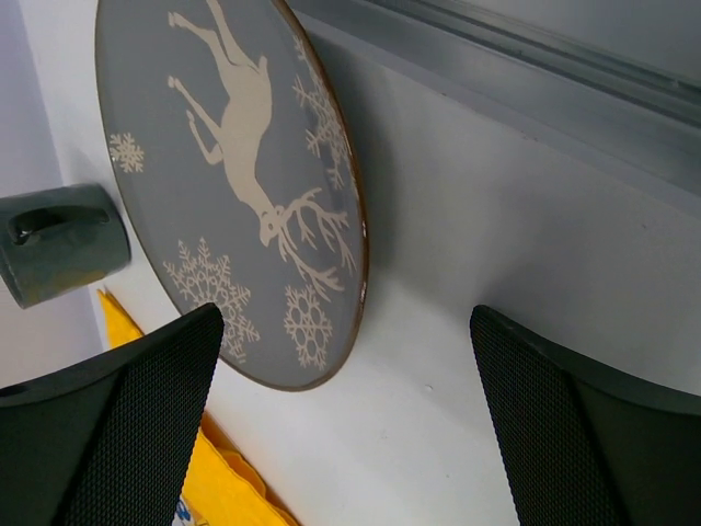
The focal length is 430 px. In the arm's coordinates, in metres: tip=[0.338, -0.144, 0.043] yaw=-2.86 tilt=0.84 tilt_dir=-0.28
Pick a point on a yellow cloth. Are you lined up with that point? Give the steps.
Yellow cloth: at (225, 492)
Where the gripper would land if lowered straight down: (360, 305)
Gap right in the picture ~ -0.178 m
Gap up in the picture ~ -0.296 m
Picture right, in the arm's axes = (cos(yaw), sin(yaw)) = (cos(-2.86), sin(-2.86)) = (-0.961, -0.278)
Picture up, in the arm's axes = (-sin(yaw), cos(yaw)) = (0.278, -0.961)
Move = gap right * picture right + gap up * picture up = -0.178 * (-0.961, -0.278) + (-0.296) * (0.278, -0.961) = (0.089, 0.334) m
Target = tip + move = (0.338, -0.144) + (0.089, 0.334) = (0.427, 0.190) m
Length of the move = sqrt(0.089**2 + 0.334**2) = 0.346 m
Lined up (within 0.02 m)? 0.346 >= 0.02, so no
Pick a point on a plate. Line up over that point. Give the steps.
Plate: at (230, 147)
Where the gripper would land if lowered straight down: (360, 305)
Gap right in the picture ~ -0.096 m
Gap up in the picture ~ 0.040 m
Picture right, in the arm's axes = (cos(yaw), sin(yaw)) = (cos(-2.86), sin(-2.86)) = (-0.961, -0.278)
Picture up, in the arm's axes = (-sin(yaw), cos(yaw)) = (0.278, -0.961)
Move = gap right * picture right + gap up * picture up = -0.096 * (-0.961, -0.278) + 0.040 * (0.278, -0.961) = (0.103, -0.012) m
Target = tip + move = (0.338, -0.144) + (0.103, -0.012) = (0.441, -0.156) m
Length of the move = sqrt(0.103**2 + (-0.012)**2) = 0.104 m
Lined up already (within 0.02 m)? 0.104 >= 0.02, so no
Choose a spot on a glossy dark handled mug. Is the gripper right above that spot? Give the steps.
Glossy dark handled mug: at (64, 240)
Where the gripper would land if lowered straight down: (360, 305)
Gap right in the picture ~ -0.279 m
Gap up in the picture ~ -0.051 m, ignoring height (the point only appears above the landing spot because of the viewpoint)
Picture right, in the arm's axes = (cos(yaw), sin(yaw)) = (cos(-2.86), sin(-2.86)) = (-0.961, -0.278)
Picture up, in the arm's axes = (-sin(yaw), cos(yaw)) = (0.278, -0.961)
Move = gap right * picture right + gap up * picture up = -0.279 * (-0.961, -0.278) + (-0.051) * (0.278, -0.961) = (0.254, 0.127) m
Target = tip + move = (0.338, -0.144) + (0.254, 0.127) = (0.592, -0.017) m
Length of the move = sqrt(0.254**2 + 0.127**2) = 0.284 m
Lined up (within 0.02 m)? 0.284 >= 0.02, so no
